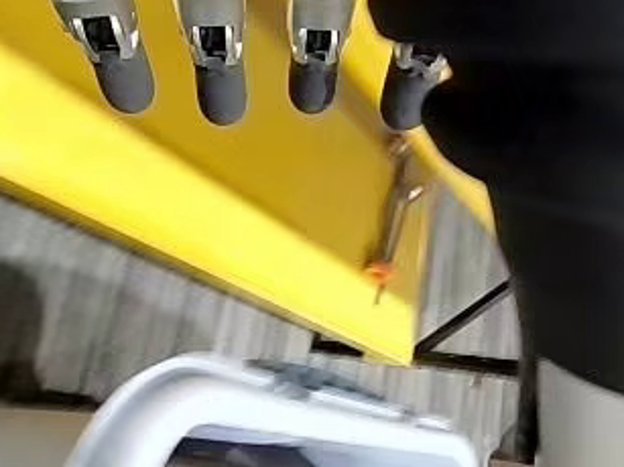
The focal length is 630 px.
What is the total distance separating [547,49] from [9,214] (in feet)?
2.56

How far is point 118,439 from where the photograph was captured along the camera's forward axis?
0.28 m

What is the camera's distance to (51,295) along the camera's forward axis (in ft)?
2.57

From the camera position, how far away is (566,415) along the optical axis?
0.07m

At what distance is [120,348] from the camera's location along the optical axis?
87.9 cm

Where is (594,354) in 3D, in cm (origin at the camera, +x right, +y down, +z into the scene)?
(2.8, 1.2, 6.6)

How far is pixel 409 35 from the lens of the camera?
0.220 ft

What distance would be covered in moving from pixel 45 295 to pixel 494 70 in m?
0.80

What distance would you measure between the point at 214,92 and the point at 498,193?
0.14 metres

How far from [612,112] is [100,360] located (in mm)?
873

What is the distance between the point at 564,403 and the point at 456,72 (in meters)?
0.04

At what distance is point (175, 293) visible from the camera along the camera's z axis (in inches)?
38.80

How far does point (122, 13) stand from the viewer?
14.4cm

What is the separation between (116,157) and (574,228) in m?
0.59

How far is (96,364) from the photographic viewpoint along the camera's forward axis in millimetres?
840

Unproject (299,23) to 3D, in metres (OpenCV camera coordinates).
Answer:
(-0.003, -0.054, 0.165)

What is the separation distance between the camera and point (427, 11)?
62 millimetres

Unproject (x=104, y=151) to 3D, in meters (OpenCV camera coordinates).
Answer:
(-0.199, -0.079, 0.594)
